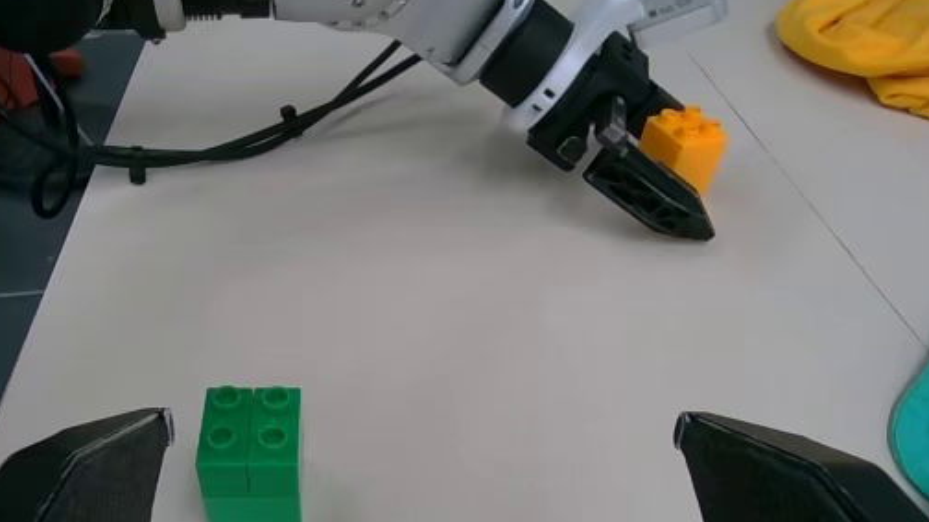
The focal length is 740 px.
Can you estimate how wide the orange-yellow cube at pixel (682, 139) actually is (millimeters)?
42 mm
Distance from the green cube at pixel (253, 460) to the orange-yellow cube at pixel (682, 139) (millimeters)?
272 mm
